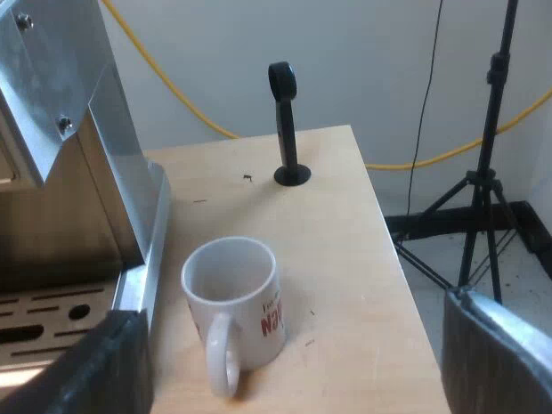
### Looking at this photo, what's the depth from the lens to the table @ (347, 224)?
approx. 0.65 m

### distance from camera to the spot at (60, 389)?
approx. 0.08 m

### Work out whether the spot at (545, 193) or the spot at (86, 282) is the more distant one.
the spot at (545, 193)

